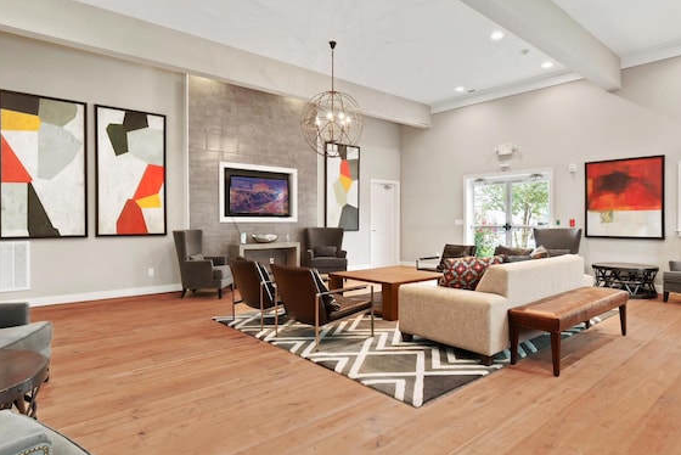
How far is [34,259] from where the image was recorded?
221 inches

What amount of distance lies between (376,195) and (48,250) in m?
6.48

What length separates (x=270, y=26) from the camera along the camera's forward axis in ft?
18.6

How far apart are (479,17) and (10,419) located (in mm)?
5971

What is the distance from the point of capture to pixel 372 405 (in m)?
2.58

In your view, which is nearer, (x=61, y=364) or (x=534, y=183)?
(x=61, y=364)

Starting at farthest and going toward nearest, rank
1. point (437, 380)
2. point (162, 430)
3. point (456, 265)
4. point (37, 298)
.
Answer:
point (37, 298) > point (456, 265) > point (437, 380) > point (162, 430)

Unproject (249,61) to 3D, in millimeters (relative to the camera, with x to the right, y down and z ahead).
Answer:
(-1417, -2598, 6644)

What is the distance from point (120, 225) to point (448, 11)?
17.8 feet

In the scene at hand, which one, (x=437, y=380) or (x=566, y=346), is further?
(x=566, y=346)

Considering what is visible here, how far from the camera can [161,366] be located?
3324 mm

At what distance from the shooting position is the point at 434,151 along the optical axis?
9.58 m

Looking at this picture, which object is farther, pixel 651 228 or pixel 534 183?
pixel 534 183

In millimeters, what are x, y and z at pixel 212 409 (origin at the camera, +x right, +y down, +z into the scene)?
(-791, 1123, 2560)

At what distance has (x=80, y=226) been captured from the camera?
19.5 ft

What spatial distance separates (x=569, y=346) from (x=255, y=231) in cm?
550

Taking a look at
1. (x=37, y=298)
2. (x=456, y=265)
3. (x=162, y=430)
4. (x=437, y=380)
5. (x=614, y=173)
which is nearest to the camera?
(x=162, y=430)

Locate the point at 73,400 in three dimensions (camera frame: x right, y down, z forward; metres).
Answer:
(-1.72, 1.12, 2.68)

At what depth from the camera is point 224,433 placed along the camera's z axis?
2.26 m

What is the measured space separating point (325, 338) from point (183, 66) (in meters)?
4.37

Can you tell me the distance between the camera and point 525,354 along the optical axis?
139 inches

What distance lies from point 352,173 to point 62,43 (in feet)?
18.4

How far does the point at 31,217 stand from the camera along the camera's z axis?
18.3 ft
